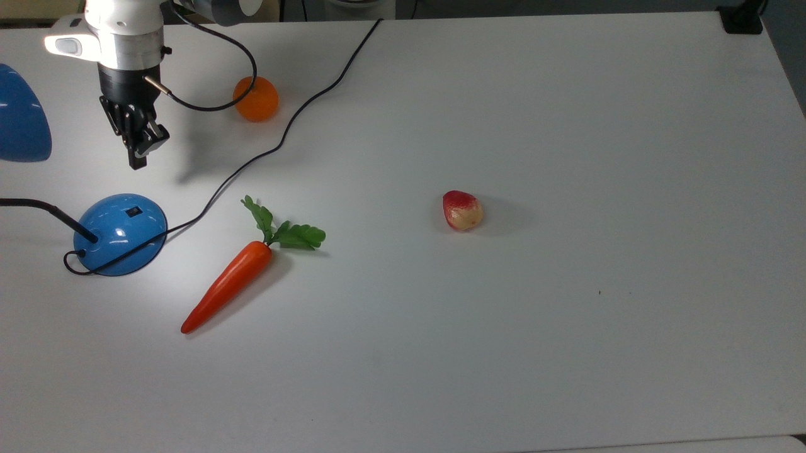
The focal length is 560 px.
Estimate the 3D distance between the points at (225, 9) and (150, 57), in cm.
11.2
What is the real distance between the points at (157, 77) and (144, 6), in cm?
10.5
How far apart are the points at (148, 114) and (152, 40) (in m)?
0.111
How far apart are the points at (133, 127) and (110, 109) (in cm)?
6.0
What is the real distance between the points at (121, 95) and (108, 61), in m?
0.050
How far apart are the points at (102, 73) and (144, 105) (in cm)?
6.1
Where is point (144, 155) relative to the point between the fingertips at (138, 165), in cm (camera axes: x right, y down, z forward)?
1.8, -1.2, -1.9
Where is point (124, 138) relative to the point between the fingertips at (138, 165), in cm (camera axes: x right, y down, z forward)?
-0.1, -3.5, -3.9
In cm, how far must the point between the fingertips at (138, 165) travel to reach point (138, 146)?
6.2
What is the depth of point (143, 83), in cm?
72.7
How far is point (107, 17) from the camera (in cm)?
65.1
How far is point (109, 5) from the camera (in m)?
0.640
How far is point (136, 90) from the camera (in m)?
0.726
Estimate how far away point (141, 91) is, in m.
0.731
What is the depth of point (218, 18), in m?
0.706
